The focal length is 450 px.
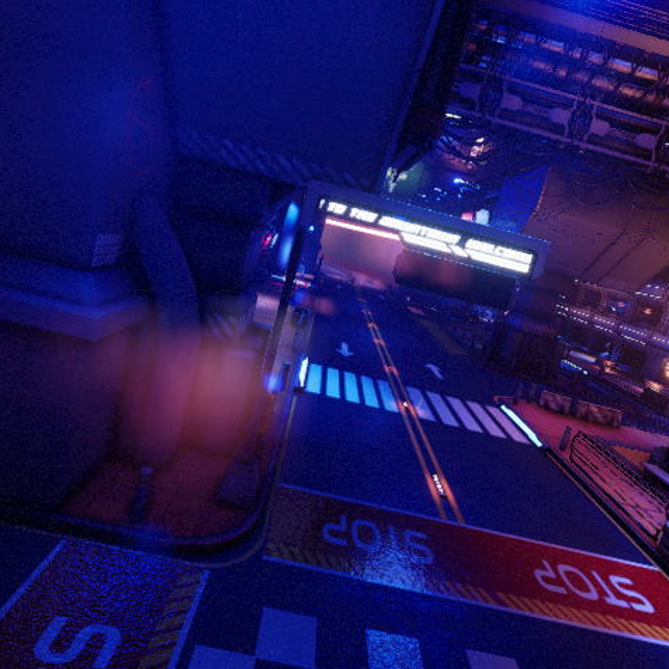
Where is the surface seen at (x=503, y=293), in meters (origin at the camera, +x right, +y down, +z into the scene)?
(3.65, -0.92, 9.54)

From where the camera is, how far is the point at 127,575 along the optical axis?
26.9 feet

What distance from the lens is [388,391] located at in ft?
69.6

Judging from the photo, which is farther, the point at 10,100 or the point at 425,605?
the point at 425,605

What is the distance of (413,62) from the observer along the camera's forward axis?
7943mm

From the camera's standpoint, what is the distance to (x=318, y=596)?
8.80 m

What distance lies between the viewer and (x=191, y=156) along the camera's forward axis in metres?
10.8

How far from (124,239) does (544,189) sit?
25389mm

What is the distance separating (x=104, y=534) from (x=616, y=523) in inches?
564

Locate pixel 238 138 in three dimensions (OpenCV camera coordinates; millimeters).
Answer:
(-2222, -4553, 10044)

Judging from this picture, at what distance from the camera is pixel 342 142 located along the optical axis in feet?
31.7

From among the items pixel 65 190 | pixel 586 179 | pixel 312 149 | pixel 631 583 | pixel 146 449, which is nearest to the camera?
pixel 65 190

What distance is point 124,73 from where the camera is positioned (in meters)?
7.49

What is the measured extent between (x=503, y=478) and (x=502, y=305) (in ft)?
27.0

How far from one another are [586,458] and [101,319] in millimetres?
17023

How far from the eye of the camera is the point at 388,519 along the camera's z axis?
38.2 feet

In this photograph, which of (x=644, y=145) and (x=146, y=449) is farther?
(x=644, y=145)

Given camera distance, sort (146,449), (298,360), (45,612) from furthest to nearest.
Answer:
(298,360) → (146,449) → (45,612)

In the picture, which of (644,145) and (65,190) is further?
(644,145)

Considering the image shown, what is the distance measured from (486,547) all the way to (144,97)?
12690 mm

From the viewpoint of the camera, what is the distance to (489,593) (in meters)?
10.0

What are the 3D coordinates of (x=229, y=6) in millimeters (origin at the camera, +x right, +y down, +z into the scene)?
(-1911, -5992, 7691)

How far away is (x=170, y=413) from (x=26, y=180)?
5.52 metres
